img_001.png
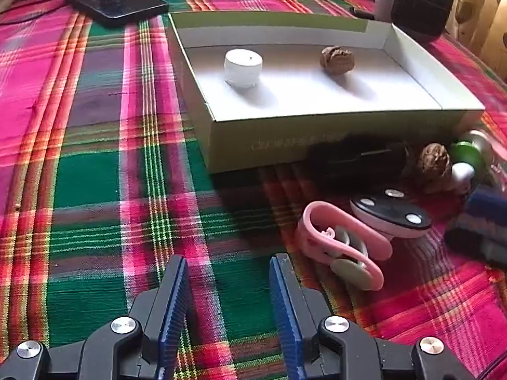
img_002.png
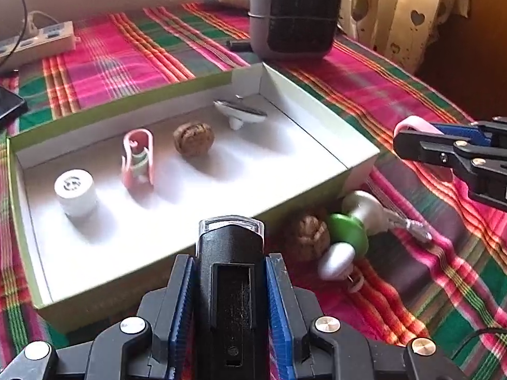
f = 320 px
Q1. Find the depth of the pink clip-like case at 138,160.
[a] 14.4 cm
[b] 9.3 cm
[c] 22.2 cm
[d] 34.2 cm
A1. [c] 22.2 cm

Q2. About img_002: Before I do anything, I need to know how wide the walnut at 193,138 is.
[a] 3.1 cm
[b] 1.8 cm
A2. [a] 3.1 cm

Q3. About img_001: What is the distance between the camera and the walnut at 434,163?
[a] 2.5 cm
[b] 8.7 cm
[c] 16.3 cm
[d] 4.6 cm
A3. [c] 16.3 cm

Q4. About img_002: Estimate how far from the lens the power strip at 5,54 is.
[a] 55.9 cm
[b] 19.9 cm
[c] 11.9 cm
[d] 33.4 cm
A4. [d] 33.4 cm

